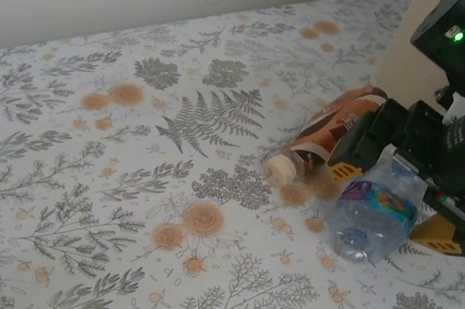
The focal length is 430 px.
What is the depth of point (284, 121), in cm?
52.6
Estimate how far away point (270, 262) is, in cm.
41.0
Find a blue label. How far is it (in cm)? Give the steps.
Position in the image: (378, 198)
Edges: (349, 186), (415, 221)
Apparent span = √((415 - 349)² + (221 - 186)²) = 75 px
True span ≈ 6.6 cm
Depth = focal length · true span / apparent span = 430 · 6.6 / 75 = 37.8 cm
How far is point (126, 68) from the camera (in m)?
0.546
